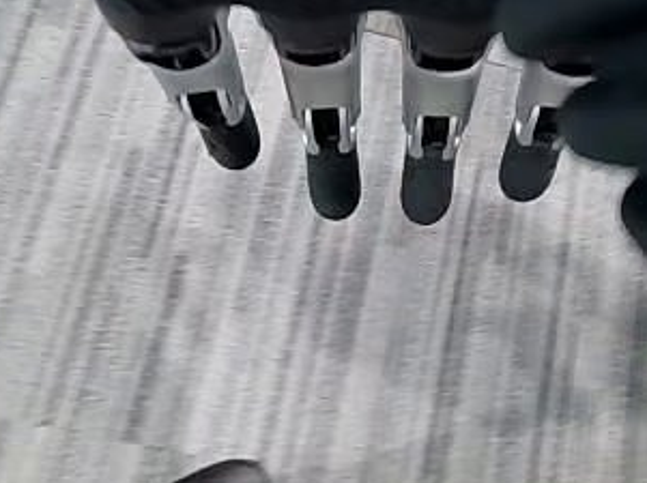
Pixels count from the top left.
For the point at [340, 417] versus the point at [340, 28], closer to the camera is the point at [340, 28].
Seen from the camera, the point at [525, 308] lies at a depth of 56.1 centimeters.
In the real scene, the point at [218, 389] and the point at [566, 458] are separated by 28.6 centimeters, point to point.
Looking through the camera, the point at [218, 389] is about 52.4 centimeters away.
